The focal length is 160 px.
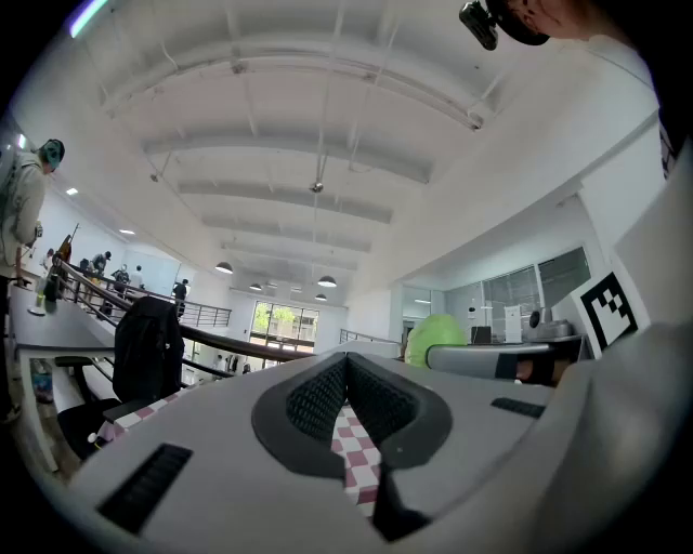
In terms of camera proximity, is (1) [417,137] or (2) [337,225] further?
(2) [337,225]

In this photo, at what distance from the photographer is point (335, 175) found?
287.5 centimetres

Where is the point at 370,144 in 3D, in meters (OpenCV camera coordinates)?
(0.396, -2.016, 2.107)

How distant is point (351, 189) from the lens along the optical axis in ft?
10.51

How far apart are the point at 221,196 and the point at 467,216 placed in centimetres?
503.9

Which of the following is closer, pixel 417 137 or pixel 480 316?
pixel 417 137

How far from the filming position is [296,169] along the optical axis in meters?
2.79

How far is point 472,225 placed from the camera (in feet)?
4.93

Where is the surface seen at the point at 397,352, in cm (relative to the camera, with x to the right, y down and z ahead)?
(87.6, 129.0, 249.0)

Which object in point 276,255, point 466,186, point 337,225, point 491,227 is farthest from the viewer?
point 276,255

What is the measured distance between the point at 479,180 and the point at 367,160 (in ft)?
5.32

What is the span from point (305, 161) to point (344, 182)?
856 millimetres

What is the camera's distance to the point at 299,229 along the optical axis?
15.706ft

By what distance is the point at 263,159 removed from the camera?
8.287 ft

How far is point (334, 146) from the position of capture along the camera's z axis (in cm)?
219.2

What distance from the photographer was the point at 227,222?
4.41 metres

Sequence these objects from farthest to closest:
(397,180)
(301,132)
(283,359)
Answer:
1. (397,180)
2. (301,132)
3. (283,359)

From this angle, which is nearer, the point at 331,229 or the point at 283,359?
the point at 283,359

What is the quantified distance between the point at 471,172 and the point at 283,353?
2630 mm

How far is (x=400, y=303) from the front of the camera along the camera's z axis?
3.69 m

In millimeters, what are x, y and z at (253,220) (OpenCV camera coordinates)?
(-2744, -1648, 4406)

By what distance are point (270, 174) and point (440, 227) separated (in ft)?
10.92

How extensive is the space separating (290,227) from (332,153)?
2.94 meters
